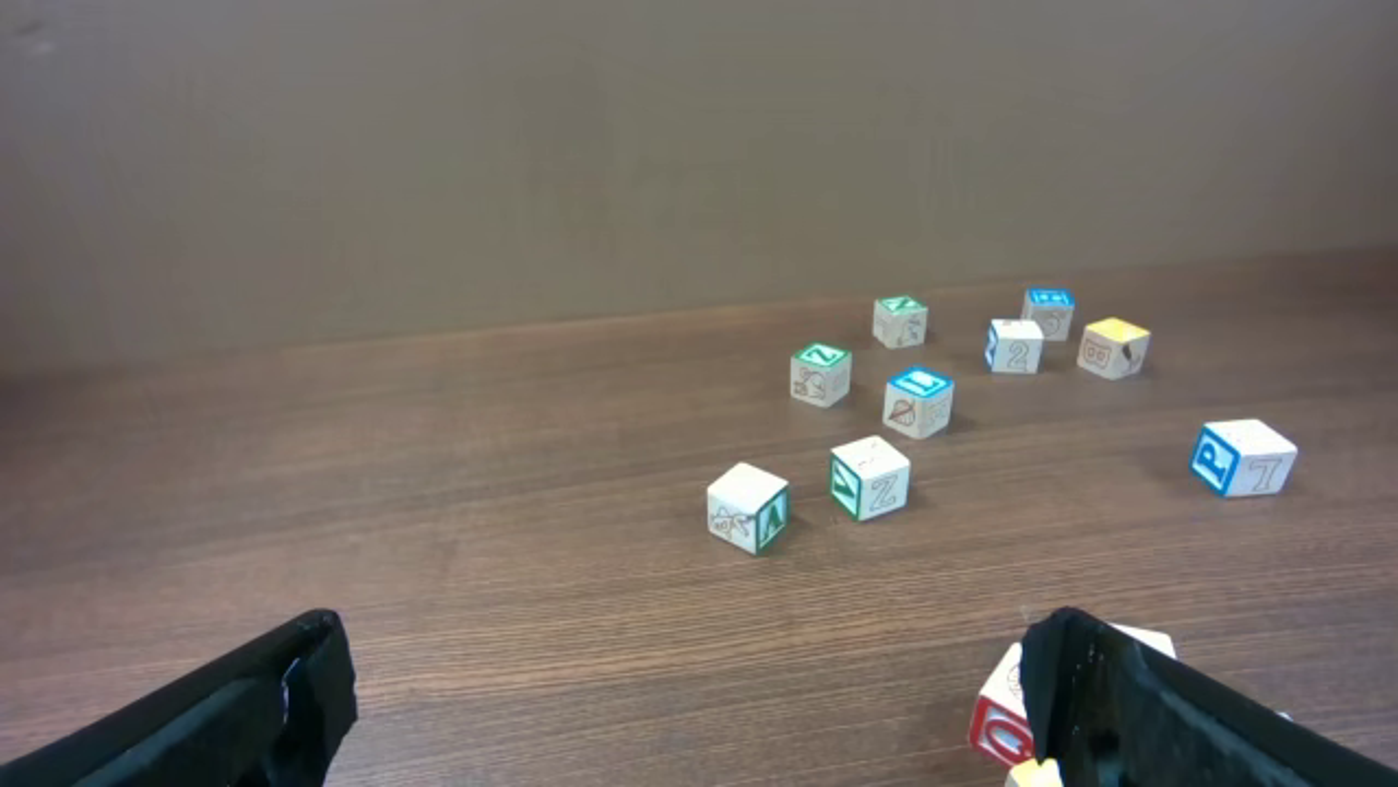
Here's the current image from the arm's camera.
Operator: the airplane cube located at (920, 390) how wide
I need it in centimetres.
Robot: 4.1 cm
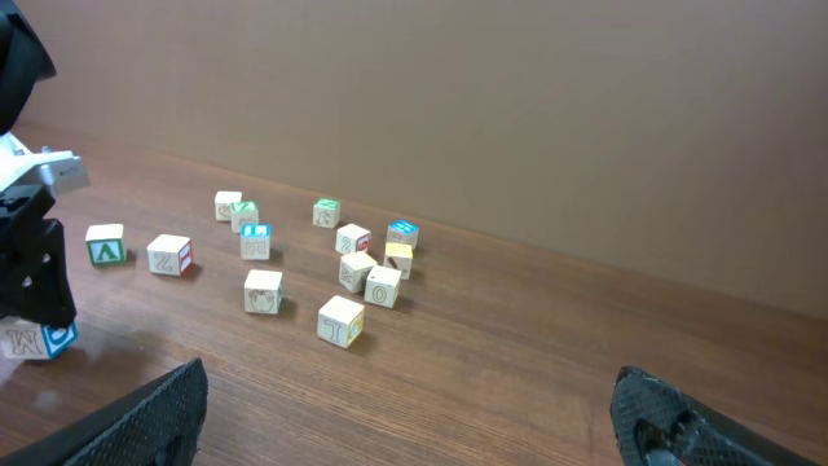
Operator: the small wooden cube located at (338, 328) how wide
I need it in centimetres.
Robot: 4.1 cm
